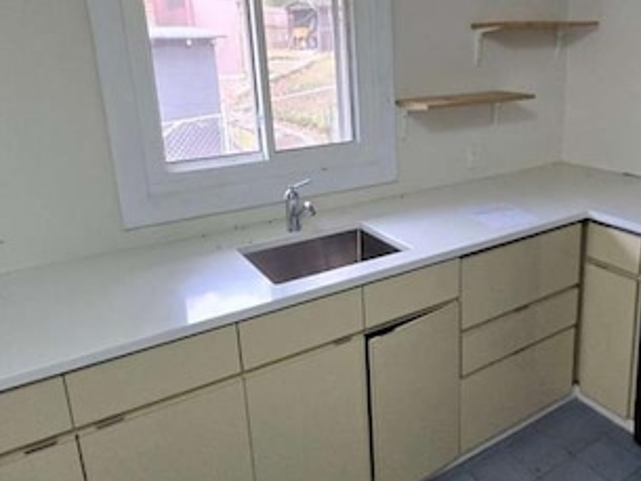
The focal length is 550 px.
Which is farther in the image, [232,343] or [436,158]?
[436,158]

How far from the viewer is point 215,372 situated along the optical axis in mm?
1531

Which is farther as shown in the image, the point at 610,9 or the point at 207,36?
the point at 610,9

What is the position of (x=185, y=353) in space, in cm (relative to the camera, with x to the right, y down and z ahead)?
(-31, 27, 148)

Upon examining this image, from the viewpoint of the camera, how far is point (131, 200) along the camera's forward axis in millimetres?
1941

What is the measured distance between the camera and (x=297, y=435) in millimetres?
1704

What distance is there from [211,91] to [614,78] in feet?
6.12

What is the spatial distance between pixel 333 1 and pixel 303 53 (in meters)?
0.24

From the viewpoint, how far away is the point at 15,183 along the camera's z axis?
5.93 ft

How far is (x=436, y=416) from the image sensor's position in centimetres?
196

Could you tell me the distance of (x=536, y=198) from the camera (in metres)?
2.25

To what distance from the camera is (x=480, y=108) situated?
8.13 ft

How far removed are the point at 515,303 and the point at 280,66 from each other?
1.25 meters

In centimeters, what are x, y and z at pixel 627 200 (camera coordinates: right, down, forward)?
(129, -17, 211)

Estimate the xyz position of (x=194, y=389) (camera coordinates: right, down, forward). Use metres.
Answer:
(-0.30, 0.36, 1.52)

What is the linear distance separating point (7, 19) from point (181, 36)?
1.54 ft

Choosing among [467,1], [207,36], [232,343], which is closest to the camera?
[232,343]

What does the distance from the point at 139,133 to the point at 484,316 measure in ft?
4.33

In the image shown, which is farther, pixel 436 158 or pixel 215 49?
pixel 436 158

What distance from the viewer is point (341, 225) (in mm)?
2096

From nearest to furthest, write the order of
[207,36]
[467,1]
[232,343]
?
[232,343] → [207,36] → [467,1]

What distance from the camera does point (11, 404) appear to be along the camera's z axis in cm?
135

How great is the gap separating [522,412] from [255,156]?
1.46 metres
